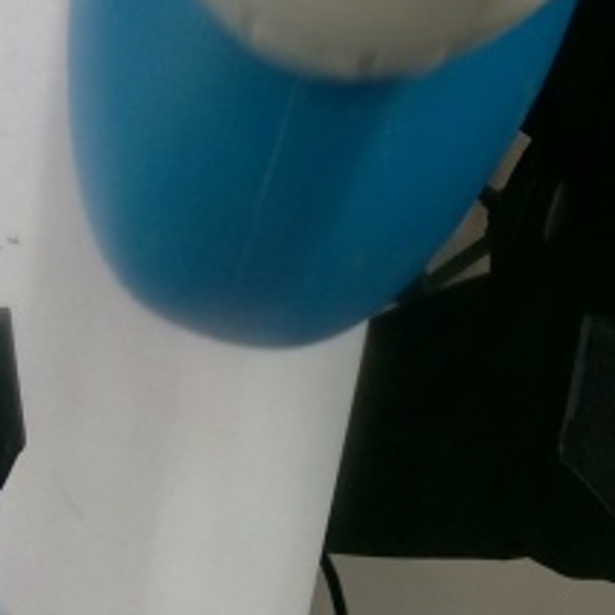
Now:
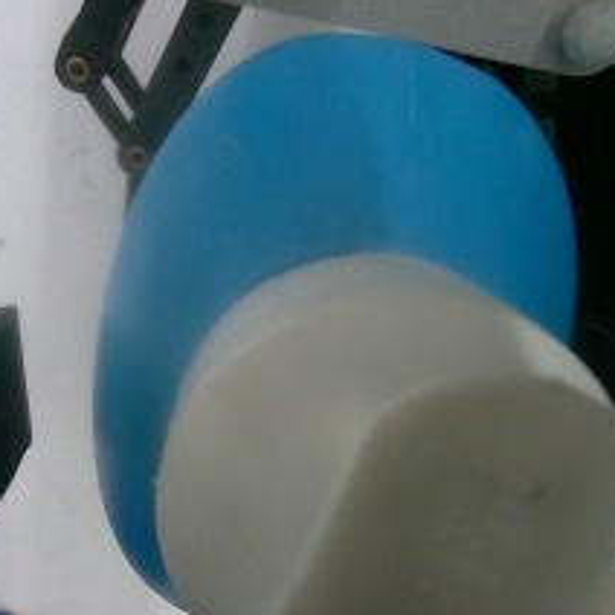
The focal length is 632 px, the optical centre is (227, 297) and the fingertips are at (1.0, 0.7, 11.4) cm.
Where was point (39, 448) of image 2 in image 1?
[38, 450]
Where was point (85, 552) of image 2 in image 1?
[91, 559]
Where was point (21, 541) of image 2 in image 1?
[27, 546]
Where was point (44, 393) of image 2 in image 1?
[55, 392]
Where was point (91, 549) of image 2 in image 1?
[97, 556]
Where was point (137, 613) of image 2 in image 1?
out of view
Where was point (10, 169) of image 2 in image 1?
[28, 168]
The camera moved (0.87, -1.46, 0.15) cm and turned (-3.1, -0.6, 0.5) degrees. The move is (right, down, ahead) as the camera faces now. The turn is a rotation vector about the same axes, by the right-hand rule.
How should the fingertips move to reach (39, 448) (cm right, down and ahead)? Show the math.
Same point in image 1: (38, 450)
Lens distortion: small
With the camera's turn undone = (38, 450) rotated by (3.1, 0.6, -0.5) degrees = (48, 415)
Shift in y = 415 - 448 = -33 px
Pixels from centre = 415 - 297 = 118 px
Depth = (focal length * move down - pixels from centre * move ahead) / shift = (632 * (-1.46) - 118 * 0.15) / (-33) = (-922.72 - 17.7) / (-33) = -940.42 / (-33) = 28.5 cm
Right of the camera = (x - centre x) * depth / focal length = (39 - 227) * 28.5 / 632 = -8.5 cm
Down from the camera = (y - centre y) * depth / focal length = (448 - 297) * 28.5 / 632 = 6.8 cm
Offset = (right, down, depth) - fingertips = (-8.5, 6.8, 28.5) - (1.0, 0.7, 11.4) = (-9.5, 6.1, 17.1) cm
Is that point where the fingertips would close? no
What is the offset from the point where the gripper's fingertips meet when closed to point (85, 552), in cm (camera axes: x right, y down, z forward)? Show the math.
Same point in image 1: (91, 559)
Lens distortion: small
With the camera's turn undone = (91, 559) rotated by (3.1, 0.6, -0.5) degrees = (103, 520)
Shift in y = 520 - 552 = -32 px
Pixels from centre = 520 - 297 = 223 px
Depth = (focal length * move down - pixels from centre * move ahead) / shift = (632 * (-1.46) - 223 * 0.15) / (-32) = (-922.72 - 33.45) / (-32) = -956.17 / (-32) = 29.9 cm
Right of the camera = (x - centre x) * depth / focal length = (85 - 227) * 29.9 / 632 = -6.7 cm
Down from the camera = (y - centre y) * depth / focal length = (552 - 297) * 29.9 / 632 = 12.1 cm
Offset = (right, down, depth) - fingertips = (-6.7, 12.1, 29.9) - (1.0, 0.7, 11.4) = (-7.7, 11.4, 18.5) cm
Is that point where the fingertips would close? no
